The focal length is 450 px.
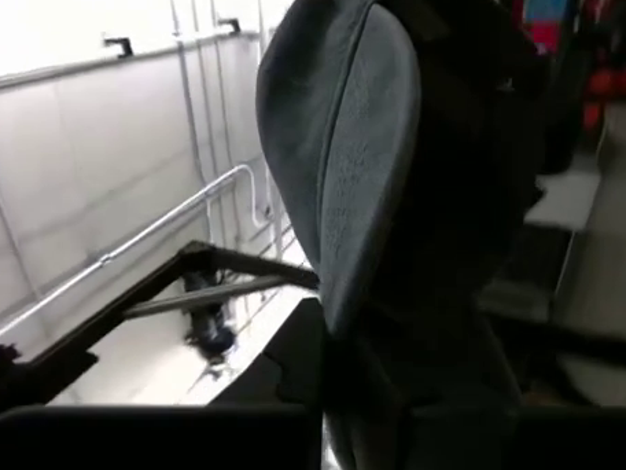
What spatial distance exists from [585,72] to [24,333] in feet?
7.67

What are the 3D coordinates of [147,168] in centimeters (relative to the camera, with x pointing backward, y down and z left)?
(-249.0, -38.3, 95.5)

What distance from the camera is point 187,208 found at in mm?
2835

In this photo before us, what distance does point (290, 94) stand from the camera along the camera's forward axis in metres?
0.12

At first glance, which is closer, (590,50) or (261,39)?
(590,50)

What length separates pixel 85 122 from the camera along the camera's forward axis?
81.91 inches

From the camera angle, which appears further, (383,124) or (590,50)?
(590,50)

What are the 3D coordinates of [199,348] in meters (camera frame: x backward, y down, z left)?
(-3.038, 0.790, 0.794)

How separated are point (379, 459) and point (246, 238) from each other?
137.89 inches

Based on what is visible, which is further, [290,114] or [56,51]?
[56,51]

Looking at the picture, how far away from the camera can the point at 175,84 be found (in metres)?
2.53

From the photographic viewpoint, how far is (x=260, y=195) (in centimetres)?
355.7

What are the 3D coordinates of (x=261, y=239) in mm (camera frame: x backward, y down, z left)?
(-3724, 41, 441)

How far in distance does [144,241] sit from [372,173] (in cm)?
268.9

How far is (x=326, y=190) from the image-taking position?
10.2 centimetres

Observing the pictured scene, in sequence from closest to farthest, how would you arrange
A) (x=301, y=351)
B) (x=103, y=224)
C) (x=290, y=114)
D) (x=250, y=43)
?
(x=301, y=351)
(x=290, y=114)
(x=103, y=224)
(x=250, y=43)

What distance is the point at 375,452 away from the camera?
0.239 feet

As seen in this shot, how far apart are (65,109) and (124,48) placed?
17.18 inches

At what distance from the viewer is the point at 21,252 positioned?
6.321ft

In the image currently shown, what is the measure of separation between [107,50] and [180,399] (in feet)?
7.68

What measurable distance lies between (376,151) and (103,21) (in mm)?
2413

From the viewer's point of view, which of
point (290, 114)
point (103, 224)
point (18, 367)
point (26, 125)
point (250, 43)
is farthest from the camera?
point (250, 43)

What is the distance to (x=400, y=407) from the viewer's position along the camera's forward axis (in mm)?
61
